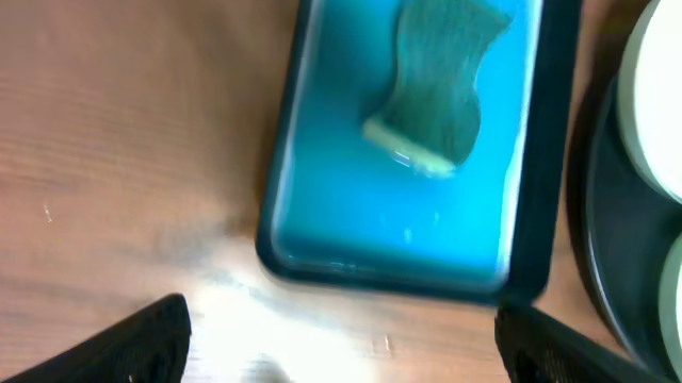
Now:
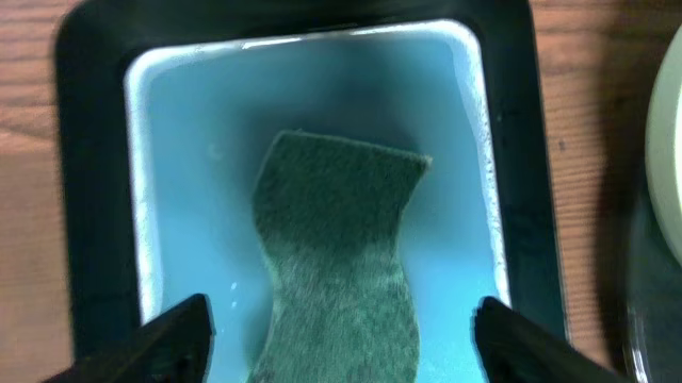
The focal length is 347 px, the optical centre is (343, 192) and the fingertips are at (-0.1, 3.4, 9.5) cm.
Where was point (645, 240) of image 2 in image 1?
[602, 133]
